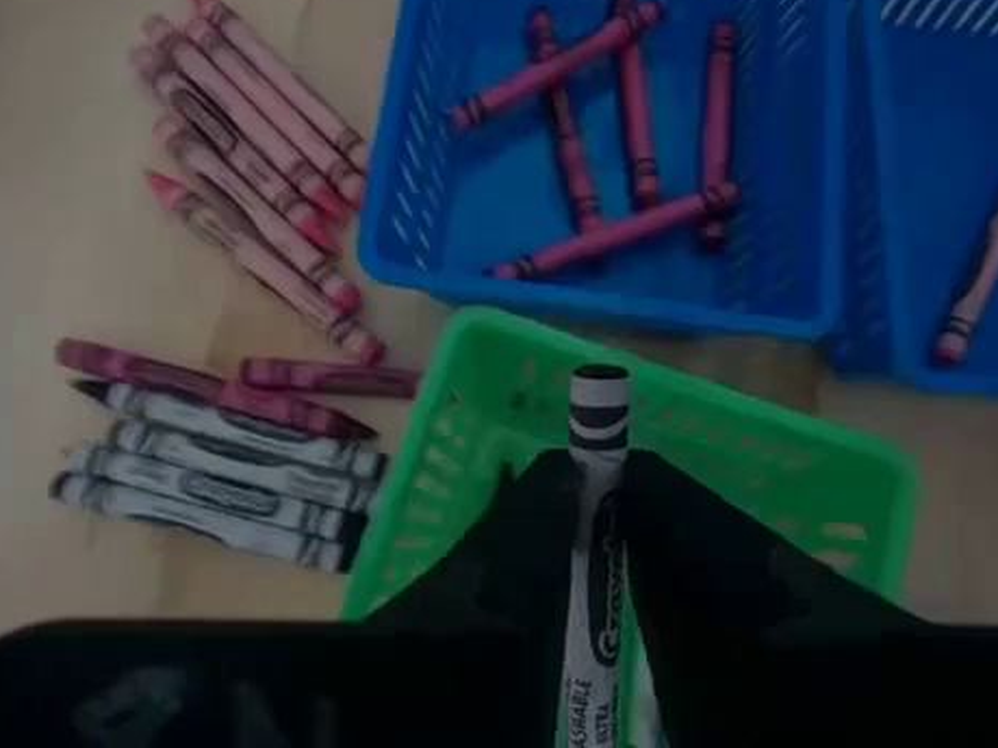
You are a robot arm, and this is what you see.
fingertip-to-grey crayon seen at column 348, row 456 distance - 11.1 centimeters
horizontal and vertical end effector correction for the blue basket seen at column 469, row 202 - left 3.2 centimeters and up 2.8 centimeters
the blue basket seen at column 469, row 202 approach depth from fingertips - 12.8 centimeters
